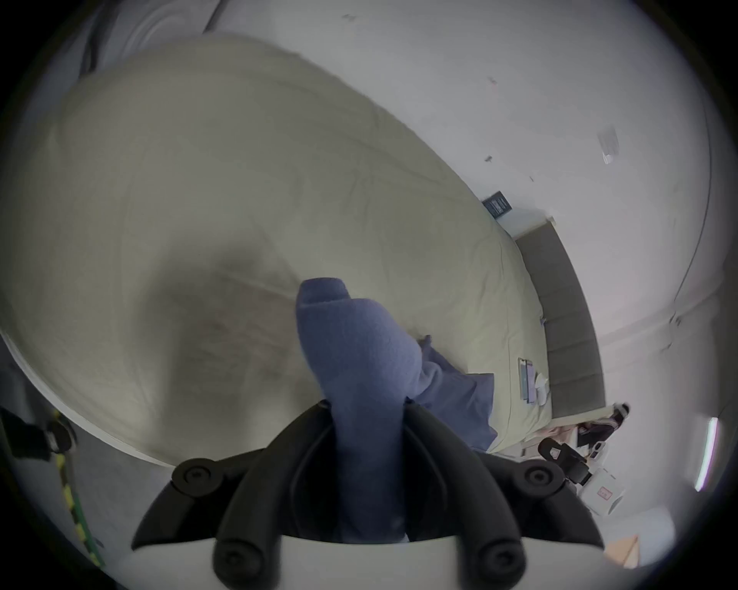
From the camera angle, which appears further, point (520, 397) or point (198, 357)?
point (520, 397)

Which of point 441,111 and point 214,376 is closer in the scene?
point 214,376

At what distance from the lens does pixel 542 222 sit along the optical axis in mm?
1096

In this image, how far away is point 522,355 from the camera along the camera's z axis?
0.64 meters

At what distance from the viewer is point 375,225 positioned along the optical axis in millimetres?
365

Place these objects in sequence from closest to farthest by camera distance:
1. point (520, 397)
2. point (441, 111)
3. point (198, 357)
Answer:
1. point (198, 357)
2. point (520, 397)
3. point (441, 111)

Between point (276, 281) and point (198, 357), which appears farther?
point (276, 281)

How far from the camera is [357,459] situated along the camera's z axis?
0.07 meters

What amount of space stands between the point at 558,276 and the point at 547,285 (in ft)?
0.27

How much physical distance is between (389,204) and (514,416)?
67.2 centimetres

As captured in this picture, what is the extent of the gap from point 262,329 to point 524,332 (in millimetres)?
891

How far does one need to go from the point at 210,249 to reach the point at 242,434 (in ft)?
0.64

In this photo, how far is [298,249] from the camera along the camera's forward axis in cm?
26.1

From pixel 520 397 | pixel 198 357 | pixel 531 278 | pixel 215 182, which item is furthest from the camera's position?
pixel 531 278

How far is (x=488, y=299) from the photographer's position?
56.8 centimetres

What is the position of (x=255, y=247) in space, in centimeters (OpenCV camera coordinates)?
(-13.2, -5.7, 22.7)

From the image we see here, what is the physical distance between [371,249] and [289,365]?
0.697 feet

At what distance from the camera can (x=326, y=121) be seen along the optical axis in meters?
0.40

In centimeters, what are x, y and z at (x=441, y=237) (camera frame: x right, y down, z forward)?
(17.8, -14.3, 50.5)

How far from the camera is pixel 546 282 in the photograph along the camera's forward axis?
0.94 meters

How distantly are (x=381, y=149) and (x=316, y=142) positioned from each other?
21.6 centimetres

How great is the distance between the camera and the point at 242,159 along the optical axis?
243 mm

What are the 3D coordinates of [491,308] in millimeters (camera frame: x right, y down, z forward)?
(347, 36, 561)
